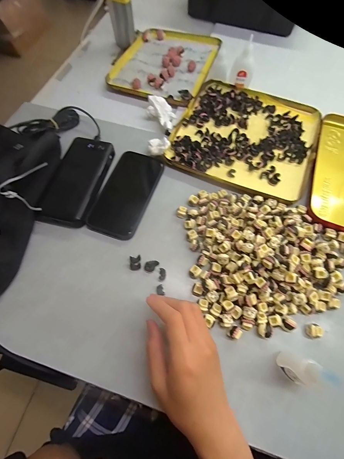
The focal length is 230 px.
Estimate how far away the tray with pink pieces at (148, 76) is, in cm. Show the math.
Opposite edges: (119, 57), (205, 79)
Real span: about 20.2 cm
Span in pixels = sqrt((205 - 119)^2 + (79 - 57)^2) = 89 px
Distance = focal length * real span / span in pixels = 230 * 20.2 / 89 = 52.2 cm
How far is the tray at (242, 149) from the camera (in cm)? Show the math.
Opposite edges: (180, 119), (313, 159)
Real span: about 25.6 cm
Span in pixels = sqrt((313 - 180)^2 + (159 - 119)^2) = 139 px
Distance = focal length * real span / span in pixels = 230 * 25.6 / 139 = 42.4 cm
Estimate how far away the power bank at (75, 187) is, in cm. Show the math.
Opposite edges: (93, 139), (56, 225)
Real span: about 15.0 cm
Span in pixels = sqrt((93 - 56)^2 + (225 - 139)^2) = 94 px
Distance = focal length * real span / span in pixels = 230 * 15.0 / 94 = 36.7 cm
